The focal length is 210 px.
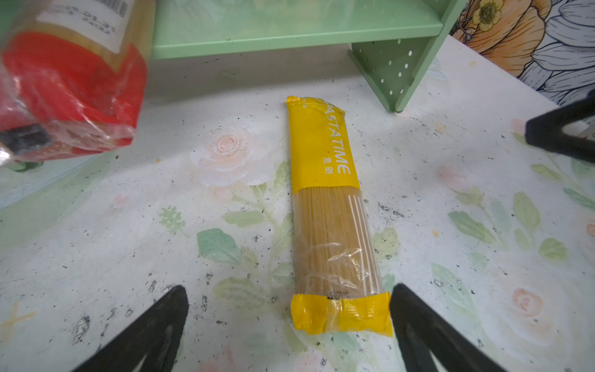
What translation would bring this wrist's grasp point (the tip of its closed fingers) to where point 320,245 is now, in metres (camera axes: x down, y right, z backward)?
(0.006, 0.028, -0.098)

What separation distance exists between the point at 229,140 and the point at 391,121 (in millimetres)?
251

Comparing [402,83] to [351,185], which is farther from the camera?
[402,83]

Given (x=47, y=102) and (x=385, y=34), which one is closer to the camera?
(x=47, y=102)

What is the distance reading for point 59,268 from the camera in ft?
0.660

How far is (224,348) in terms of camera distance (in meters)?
0.178

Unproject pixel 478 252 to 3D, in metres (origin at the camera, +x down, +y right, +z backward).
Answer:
(0.076, 0.210, -0.232)

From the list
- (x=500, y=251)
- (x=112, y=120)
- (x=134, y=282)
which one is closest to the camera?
(x=112, y=120)

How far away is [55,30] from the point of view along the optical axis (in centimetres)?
10.8

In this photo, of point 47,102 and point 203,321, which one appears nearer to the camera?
point 47,102

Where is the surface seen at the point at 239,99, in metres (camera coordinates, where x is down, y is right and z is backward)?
(-0.119, -0.082, -0.336)

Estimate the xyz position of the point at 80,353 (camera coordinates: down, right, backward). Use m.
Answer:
(0.133, -0.172, -0.171)

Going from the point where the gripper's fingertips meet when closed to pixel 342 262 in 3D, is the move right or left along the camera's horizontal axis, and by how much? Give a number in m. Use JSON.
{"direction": "right", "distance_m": 0.046}

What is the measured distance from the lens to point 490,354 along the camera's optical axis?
0.186 m

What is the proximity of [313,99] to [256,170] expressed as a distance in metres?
0.129

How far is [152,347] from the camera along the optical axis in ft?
0.237

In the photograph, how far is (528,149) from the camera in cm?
31.7

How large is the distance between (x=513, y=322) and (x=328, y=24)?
325mm

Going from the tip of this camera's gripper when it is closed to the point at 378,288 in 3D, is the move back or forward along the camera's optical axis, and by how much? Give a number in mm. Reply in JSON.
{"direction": "forward", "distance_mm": 83}

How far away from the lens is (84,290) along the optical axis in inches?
7.61

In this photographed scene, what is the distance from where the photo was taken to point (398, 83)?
0.314m

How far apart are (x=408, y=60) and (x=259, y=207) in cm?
27.4

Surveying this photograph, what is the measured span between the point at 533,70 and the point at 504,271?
18.20 inches

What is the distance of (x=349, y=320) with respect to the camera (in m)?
0.166

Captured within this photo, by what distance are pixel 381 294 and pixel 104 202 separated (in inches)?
11.85

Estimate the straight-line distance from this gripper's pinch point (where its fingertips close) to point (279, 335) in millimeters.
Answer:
120

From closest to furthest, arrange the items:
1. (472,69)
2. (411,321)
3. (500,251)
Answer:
(411,321) < (500,251) < (472,69)
